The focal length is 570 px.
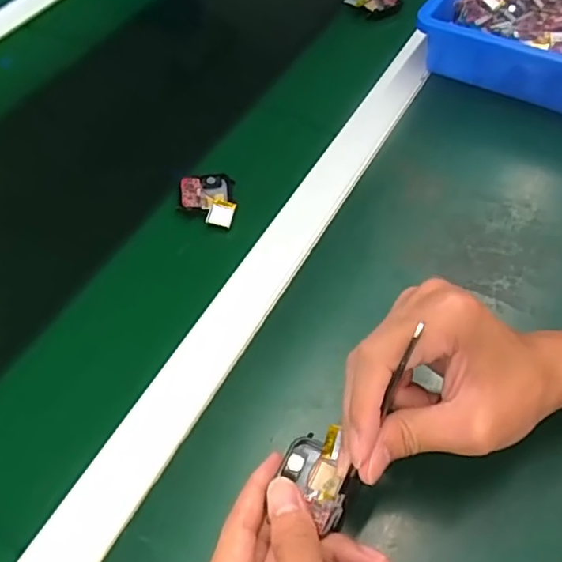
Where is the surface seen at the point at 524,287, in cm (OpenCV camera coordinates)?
(18.1, 0.5, 41.1)

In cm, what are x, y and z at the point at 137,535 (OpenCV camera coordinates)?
(-7.9, 14.1, 34.4)

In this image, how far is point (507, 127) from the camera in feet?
1.67

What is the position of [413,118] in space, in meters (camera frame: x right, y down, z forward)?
(0.122, -0.149, 0.502)

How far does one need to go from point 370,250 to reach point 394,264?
0.02 m

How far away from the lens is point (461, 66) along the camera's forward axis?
0.51m

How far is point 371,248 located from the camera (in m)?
0.43

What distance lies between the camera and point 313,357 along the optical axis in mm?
399

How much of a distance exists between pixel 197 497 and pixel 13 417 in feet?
0.43

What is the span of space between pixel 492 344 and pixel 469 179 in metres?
0.24

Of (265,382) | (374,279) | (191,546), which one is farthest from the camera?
(374,279)

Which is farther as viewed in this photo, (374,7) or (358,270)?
(374,7)

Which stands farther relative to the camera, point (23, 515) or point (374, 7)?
point (374, 7)

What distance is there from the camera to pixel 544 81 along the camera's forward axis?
1.560ft

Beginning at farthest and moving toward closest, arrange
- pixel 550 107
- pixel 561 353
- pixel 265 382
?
1. pixel 550 107
2. pixel 265 382
3. pixel 561 353

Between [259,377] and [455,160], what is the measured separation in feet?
0.84

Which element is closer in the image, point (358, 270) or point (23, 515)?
point (23, 515)

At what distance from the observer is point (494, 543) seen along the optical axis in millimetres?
325

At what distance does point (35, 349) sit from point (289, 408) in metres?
0.18

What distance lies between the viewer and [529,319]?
0.40m

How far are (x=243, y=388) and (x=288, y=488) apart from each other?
0.315 ft

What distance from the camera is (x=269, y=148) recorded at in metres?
0.51

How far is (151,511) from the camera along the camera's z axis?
0.35m
